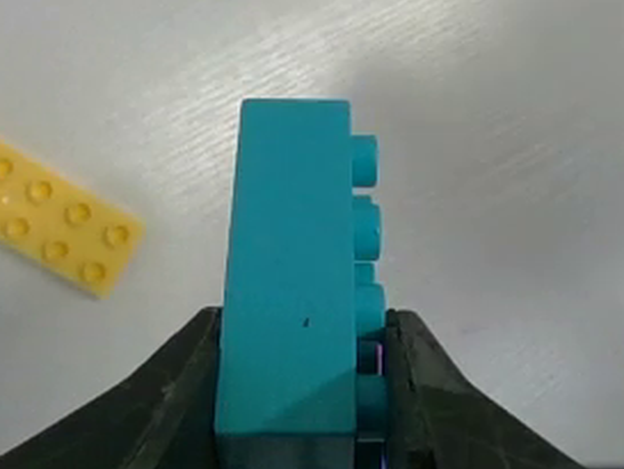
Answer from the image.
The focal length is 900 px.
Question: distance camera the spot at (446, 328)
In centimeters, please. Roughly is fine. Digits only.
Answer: 38

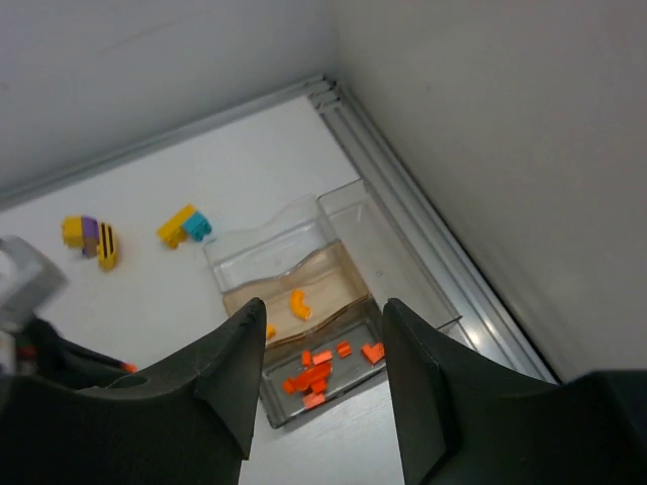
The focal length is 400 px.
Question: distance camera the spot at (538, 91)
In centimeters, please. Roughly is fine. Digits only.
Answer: 36

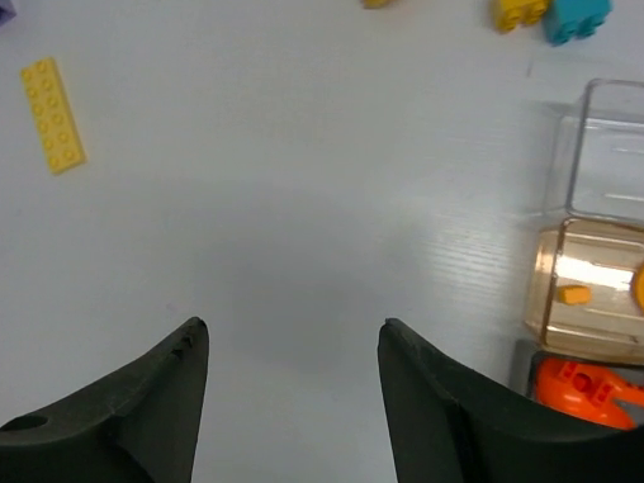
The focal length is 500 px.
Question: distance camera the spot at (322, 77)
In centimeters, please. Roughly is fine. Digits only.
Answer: 38

